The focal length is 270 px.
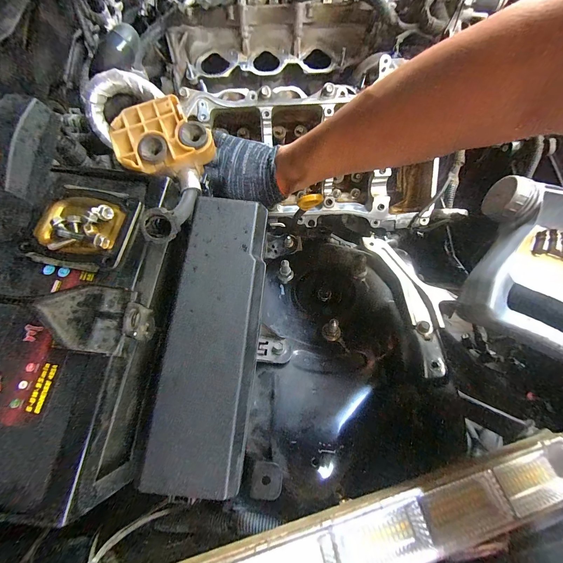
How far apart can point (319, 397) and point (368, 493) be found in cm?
8.0

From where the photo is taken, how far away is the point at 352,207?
1.641 ft

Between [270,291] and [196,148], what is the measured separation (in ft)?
0.57

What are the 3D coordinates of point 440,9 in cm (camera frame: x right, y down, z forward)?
(25.9, -44.4, 43.3)

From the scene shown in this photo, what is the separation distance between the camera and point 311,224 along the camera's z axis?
19.44 inches

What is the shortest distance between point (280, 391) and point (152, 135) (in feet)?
0.86

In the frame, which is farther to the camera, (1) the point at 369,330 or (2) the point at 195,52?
(2) the point at 195,52

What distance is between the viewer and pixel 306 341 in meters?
0.30

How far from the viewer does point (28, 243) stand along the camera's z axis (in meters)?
0.21

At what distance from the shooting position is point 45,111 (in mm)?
236

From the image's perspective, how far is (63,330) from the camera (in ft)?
0.63

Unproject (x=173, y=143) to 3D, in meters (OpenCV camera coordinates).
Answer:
(-0.098, -0.125, 0.241)

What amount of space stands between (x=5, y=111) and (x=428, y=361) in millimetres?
453

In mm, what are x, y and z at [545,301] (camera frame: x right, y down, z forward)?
(293, 22, 294)

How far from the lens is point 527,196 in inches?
11.82

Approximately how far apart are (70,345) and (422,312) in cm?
33.2

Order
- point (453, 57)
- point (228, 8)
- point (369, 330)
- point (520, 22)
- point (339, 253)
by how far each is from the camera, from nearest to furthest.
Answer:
point (520, 22) → point (453, 57) → point (369, 330) → point (339, 253) → point (228, 8)

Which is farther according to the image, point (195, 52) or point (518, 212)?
point (195, 52)

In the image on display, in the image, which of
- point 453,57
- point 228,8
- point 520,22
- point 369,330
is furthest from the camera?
point 228,8

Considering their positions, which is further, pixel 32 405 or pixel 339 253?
pixel 339 253

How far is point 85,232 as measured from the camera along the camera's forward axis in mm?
211

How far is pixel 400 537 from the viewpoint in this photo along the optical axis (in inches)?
7.70

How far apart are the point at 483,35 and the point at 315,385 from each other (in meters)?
0.31
